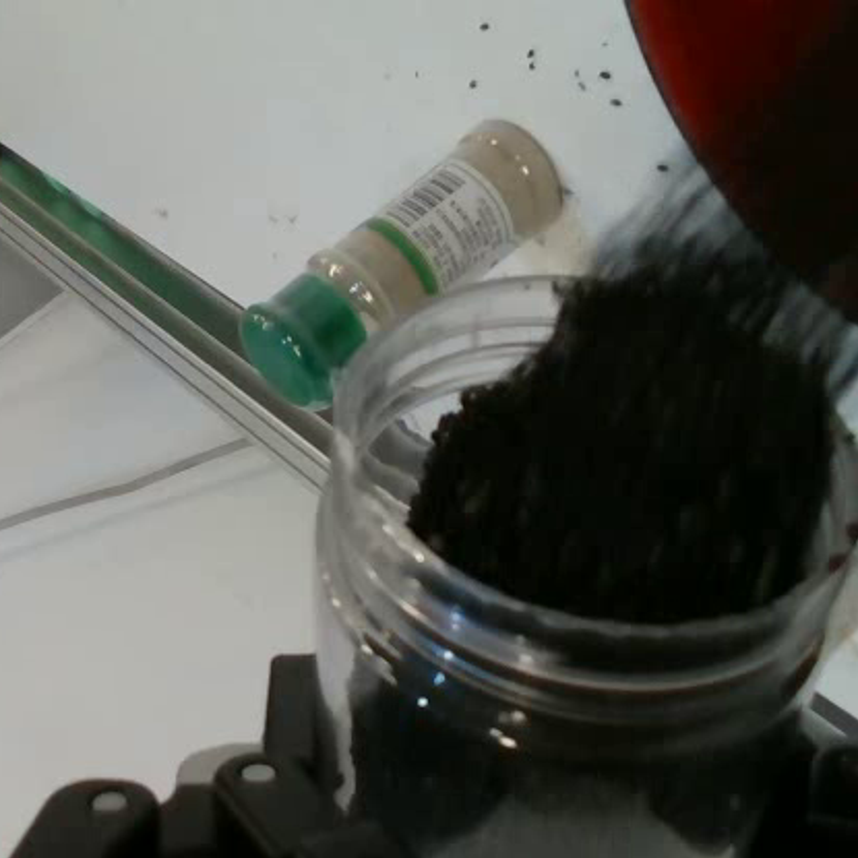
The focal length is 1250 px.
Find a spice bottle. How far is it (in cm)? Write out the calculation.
Position in the image: (488, 197)
Edge pixels: (265, 375), (542, 149)
Size in pixels = sqrt((542 - 265)^2 + (375 - 149)^2) = 357 px
Actual size: about 11.0 cm
Depth = focal length * actual size / size in pixels = 1250 * 11.0 / 357 = 38.5 cm
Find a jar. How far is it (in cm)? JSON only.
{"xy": [577, 708], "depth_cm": 14.0}
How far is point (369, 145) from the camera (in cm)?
46.4
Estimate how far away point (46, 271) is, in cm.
105.2
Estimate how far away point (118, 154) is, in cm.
68.7
